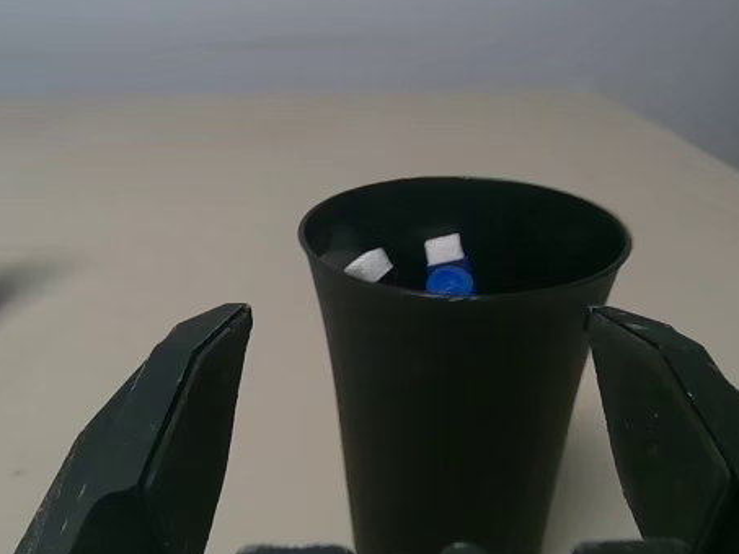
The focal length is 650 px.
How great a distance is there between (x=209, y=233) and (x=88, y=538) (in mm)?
423

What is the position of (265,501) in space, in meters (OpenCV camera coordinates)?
(-0.039, 0.083, 0.239)

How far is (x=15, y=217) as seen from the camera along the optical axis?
1.701ft

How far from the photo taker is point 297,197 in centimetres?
55.6

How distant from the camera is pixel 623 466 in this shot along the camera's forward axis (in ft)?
0.354

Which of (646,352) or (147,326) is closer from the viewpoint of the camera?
(646,352)

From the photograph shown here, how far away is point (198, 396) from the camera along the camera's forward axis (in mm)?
96

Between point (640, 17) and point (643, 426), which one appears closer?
point (643, 426)

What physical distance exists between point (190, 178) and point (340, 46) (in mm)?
836

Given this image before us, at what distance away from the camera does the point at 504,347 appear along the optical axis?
14.0cm

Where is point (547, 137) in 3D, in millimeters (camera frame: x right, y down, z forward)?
(204, -161, 745)

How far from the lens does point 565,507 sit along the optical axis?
0.237 m

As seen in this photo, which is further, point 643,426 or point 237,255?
point 237,255

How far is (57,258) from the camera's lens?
0.444 metres

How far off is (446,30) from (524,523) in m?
1.292

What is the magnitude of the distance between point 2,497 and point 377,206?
18.0cm

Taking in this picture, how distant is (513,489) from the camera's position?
16.9 cm

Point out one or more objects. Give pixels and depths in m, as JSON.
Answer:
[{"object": "black cup", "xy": [460, 359], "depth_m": 0.141}]
